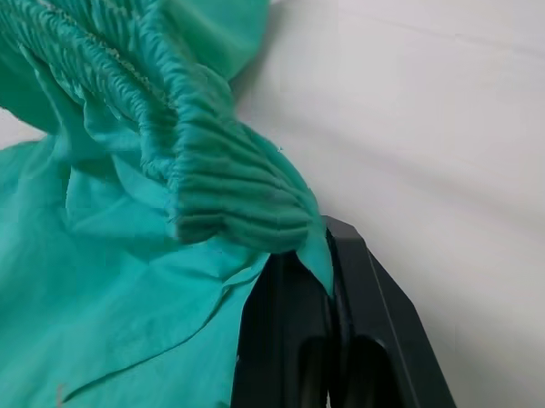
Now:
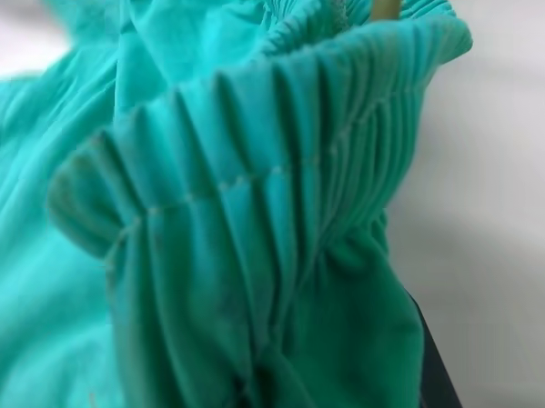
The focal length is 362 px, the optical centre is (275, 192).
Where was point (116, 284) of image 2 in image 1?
moved
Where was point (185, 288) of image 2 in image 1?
moved
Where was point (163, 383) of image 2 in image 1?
on the gripper
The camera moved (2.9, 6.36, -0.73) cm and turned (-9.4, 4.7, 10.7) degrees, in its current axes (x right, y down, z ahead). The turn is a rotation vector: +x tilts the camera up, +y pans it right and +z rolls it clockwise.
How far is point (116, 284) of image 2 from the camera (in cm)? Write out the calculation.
Same point in image 1: it moved, so can't triangulate
Depth by eye: about 6.5 cm
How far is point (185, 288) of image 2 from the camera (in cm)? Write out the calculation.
Same point in image 1: it moved, so can't triangulate
Depth by eye: about 6.2 cm
